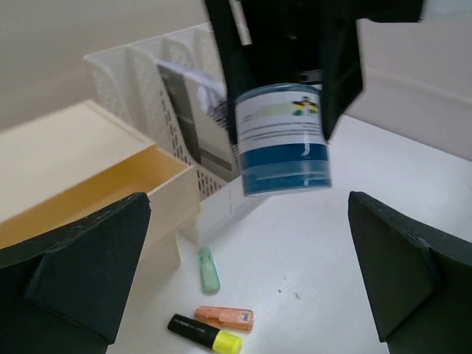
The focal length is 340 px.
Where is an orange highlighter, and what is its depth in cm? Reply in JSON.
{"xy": [236, 319], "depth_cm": 47.3}
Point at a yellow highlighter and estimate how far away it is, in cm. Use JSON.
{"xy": [220, 342], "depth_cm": 44.6}
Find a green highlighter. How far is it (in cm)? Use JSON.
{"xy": [208, 270], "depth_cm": 53.9}
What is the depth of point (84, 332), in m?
0.097
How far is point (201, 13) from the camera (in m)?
0.822
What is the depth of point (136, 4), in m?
0.688
